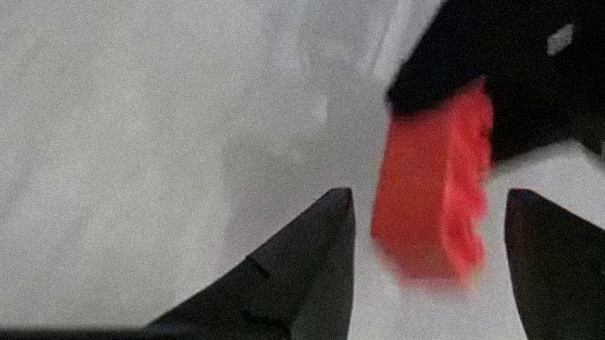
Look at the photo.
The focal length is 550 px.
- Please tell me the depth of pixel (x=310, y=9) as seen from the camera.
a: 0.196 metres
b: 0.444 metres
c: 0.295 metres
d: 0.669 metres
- c
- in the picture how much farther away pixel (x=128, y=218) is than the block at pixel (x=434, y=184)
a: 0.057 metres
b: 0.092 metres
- b
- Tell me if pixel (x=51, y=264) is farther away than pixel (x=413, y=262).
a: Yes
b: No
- a
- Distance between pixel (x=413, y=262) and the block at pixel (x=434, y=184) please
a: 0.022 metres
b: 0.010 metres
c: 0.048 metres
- a
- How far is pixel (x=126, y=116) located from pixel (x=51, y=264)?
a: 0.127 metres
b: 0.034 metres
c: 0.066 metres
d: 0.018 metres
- c
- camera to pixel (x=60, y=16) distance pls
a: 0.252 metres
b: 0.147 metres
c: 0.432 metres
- a
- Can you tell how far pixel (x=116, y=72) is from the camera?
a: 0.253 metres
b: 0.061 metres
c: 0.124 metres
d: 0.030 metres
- a
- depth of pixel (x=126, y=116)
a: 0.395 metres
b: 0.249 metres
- b
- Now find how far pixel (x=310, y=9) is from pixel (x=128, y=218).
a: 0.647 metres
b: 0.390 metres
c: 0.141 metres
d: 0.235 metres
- c
